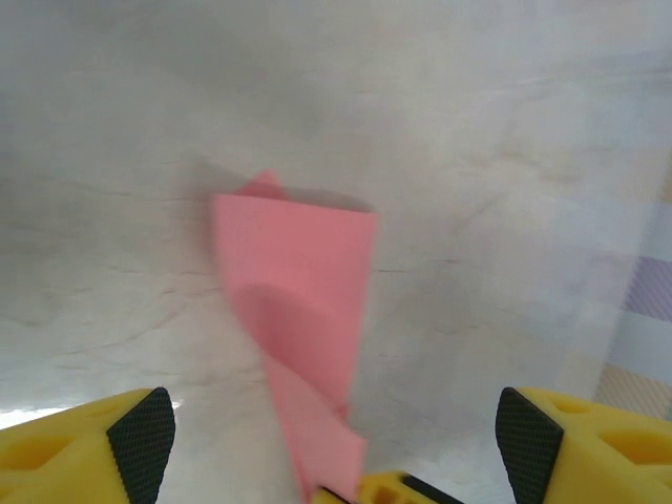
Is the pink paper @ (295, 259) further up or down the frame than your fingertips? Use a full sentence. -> In the frame, the pink paper @ (295, 259) appears further up.
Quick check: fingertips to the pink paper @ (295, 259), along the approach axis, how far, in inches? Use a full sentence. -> Moving straight along its axis, the tool tip reaches the level of the pink paper @ (295, 259) after 3.5 inches.
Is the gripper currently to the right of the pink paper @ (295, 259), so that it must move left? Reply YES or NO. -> YES.
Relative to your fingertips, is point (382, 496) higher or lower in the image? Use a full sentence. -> Point (382, 496) is lower in the image.
